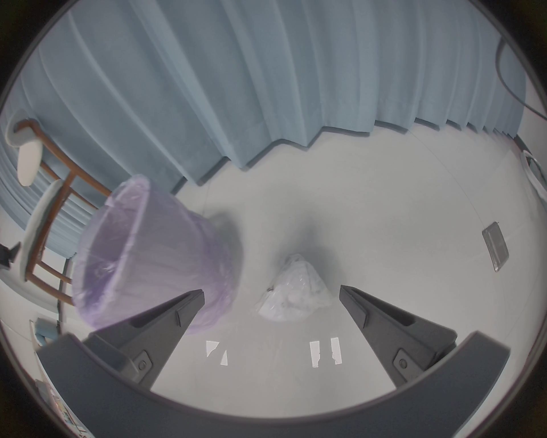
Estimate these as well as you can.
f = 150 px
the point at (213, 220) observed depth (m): 0.409
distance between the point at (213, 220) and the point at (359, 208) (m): 0.380
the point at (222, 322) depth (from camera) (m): 0.257
